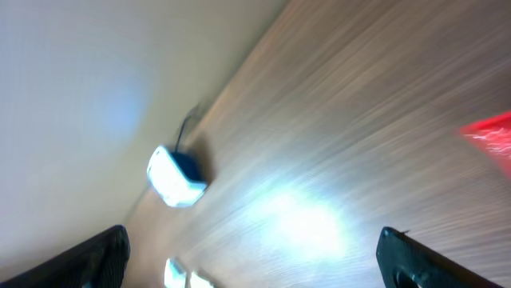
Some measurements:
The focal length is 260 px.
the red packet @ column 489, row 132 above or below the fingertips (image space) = above
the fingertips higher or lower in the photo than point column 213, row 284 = higher
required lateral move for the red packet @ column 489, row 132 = right
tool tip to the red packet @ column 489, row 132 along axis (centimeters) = 14.7
